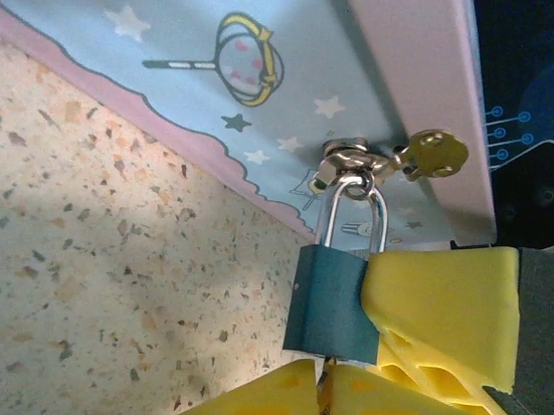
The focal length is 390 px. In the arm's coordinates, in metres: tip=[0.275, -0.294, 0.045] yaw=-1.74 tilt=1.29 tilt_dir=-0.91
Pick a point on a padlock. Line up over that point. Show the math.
Padlock: at (331, 301)
Where the gripper would land: (210, 381)
Error right in the image: about -0.009 m (as if seen from straight overhead; perspective puts the point's pixel right of the landing spot)
Error up in the image: about 0.018 m
Image right, in the arm's axes = (cos(yaw), sin(yaw)) = (cos(-1.74), sin(-1.74)) = (-0.168, -0.986)
Image up, in the arm's axes = (-sin(yaw), cos(yaw)) = (0.986, -0.168)
Move = error right * image right + error up * image up = -0.009 * (-0.168, -0.986) + 0.018 * (0.986, -0.168) = (0.019, 0.006) m
New position = tip + move = (0.275, -0.294) + (0.019, 0.006) = (0.294, -0.288) m
Distance to move = sqrt(0.019^2 + 0.006^2) = 0.01992 m
Lined up before moving (within 0.02 m)? 0.01992 < 0.02, so yes
